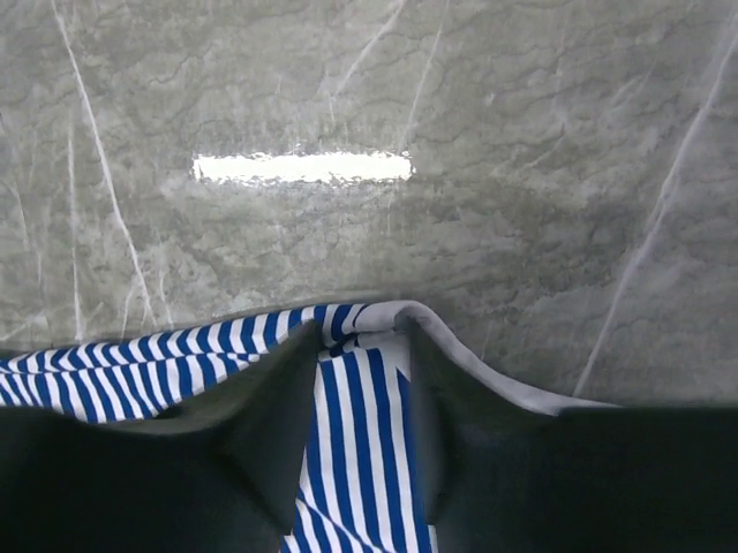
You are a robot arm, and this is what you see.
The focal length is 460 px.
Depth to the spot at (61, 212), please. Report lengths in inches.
7.1 in

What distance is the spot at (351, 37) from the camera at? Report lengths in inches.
5.3 in

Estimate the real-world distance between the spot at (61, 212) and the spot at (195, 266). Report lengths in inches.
2.5 in

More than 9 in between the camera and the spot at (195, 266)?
no

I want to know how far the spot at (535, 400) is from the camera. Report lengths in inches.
5.8 in

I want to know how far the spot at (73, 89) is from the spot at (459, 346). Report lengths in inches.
6.6 in

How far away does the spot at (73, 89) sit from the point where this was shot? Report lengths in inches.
6.5 in

